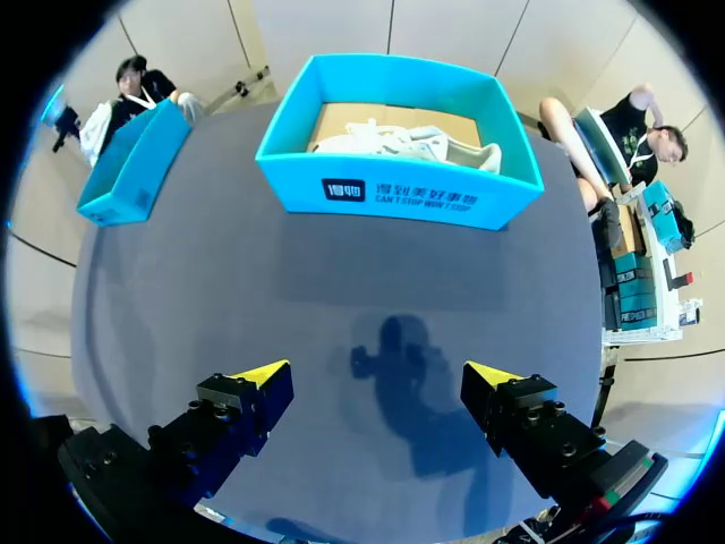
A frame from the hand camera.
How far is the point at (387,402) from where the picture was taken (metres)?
0.31 metres
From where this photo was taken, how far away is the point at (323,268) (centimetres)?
35 centimetres
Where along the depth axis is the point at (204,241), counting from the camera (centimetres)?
35 centimetres
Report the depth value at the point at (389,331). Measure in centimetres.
34 centimetres
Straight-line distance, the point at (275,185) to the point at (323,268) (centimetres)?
14 centimetres
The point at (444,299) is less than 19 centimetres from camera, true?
no
